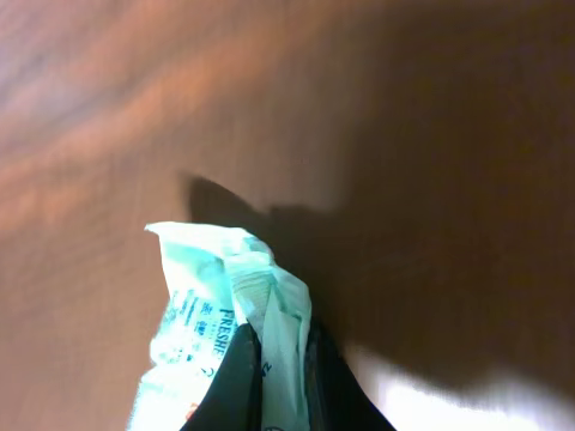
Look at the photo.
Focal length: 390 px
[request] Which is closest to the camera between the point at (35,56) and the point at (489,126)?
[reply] the point at (489,126)
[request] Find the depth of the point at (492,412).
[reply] approximately 9.1cm
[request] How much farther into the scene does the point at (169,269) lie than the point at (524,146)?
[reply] approximately 3.3cm
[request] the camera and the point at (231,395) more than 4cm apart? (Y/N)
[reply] Y
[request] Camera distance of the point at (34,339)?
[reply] approximately 17.2cm
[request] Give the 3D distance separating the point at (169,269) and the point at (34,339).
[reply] approximately 10.7cm
